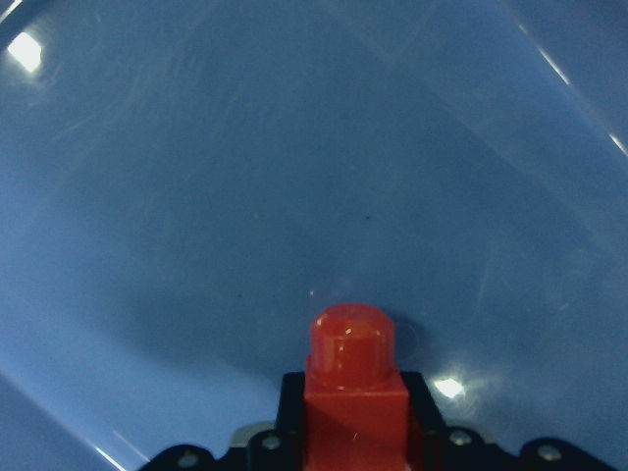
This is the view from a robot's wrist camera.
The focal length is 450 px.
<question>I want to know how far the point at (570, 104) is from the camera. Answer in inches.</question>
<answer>About 6.2 inches.</answer>
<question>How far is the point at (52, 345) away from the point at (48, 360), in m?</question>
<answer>About 0.006 metres.</answer>
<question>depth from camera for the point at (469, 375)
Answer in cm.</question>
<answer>About 17.0 centimetres.</answer>
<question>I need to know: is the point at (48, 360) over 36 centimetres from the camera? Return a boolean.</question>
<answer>False</answer>
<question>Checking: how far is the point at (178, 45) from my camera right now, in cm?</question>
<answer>About 15.1 centimetres.</answer>
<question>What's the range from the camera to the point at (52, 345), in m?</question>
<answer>About 0.163 metres.</answer>
